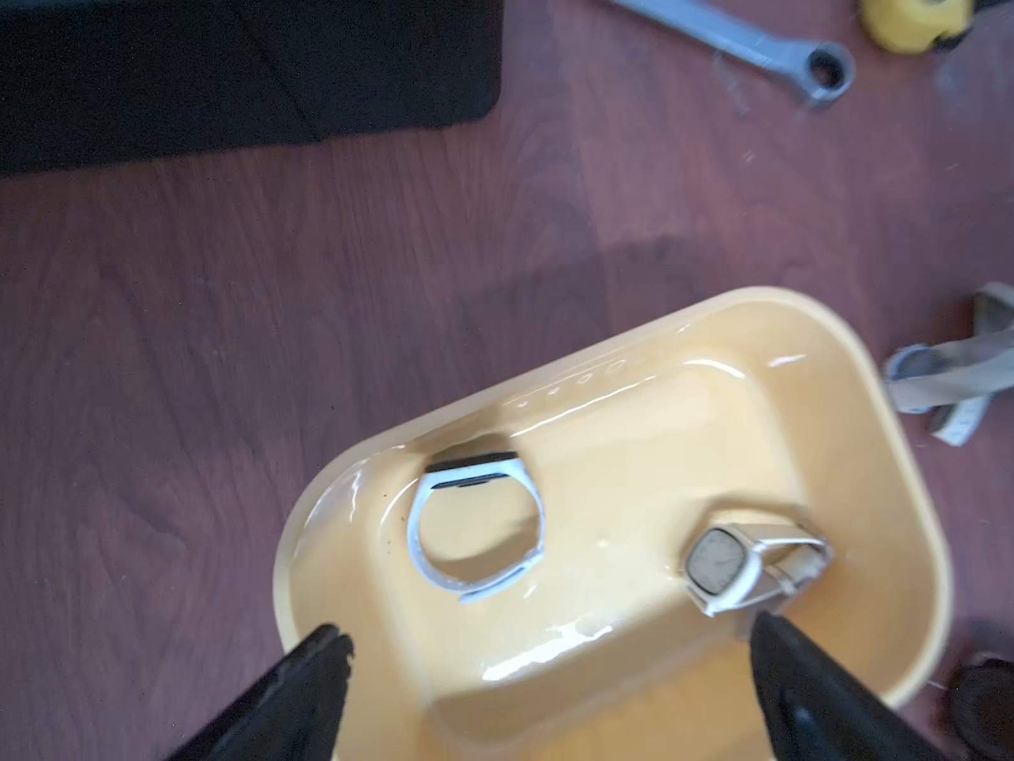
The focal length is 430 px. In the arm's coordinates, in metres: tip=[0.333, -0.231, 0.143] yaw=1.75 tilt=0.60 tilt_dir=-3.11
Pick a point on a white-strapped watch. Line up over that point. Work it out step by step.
White-strapped watch: pixel (469, 471)
Spot straight below the gripper: (534, 523)
Offset right in the picture ≈ -0.032 m
Offset up in the picture ≈ 0.026 m
Picture right, in the arm's axes = (cos(yaw), sin(yaw)) = (cos(1.75), sin(1.75)) = (-0.178, 0.984)
Picture up, in the arm's axes = (-sin(yaw), cos(yaw)) = (-0.984, -0.178)
Move = offset right * picture right + offset up * picture up = -0.032 * (-0.178, 0.984) + 0.026 * (-0.984, -0.178) = (-0.020, -0.036) m
Goal = tip + move = (0.333, -0.231) + (-0.020, -0.036) = (0.313, -0.267) m
Length of the move = sqrt((-0.020)^2 + (-0.036)^2) = 0.041 m
Lined up before moving (within 0.02 m)? 0.041 >= 0.02, so no
